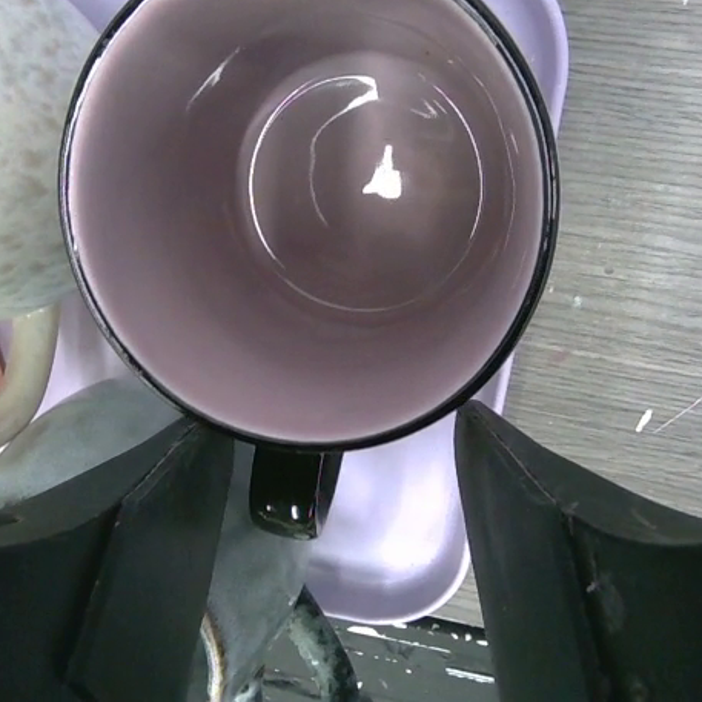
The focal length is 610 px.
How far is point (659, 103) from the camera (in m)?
0.168
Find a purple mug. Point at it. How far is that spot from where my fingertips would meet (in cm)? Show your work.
Where the fingertips would meet: pixel (342, 412), depth ≈ 14.9 cm
Purple mug: pixel (309, 163), depth ≈ 16.9 cm
Forward = object depth − fingertip depth = 16.9 − 14.9 = 2.0 cm
Right of the fingertips ≈ -1.0 cm
Down from the fingertips ≈ -6.7 cm
Distance = √(forward² + right² + down²) = √(2.0² + (-1.0)² + (-6.7)²) = 7.1 cm
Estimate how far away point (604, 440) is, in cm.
20.0
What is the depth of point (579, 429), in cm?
20.0
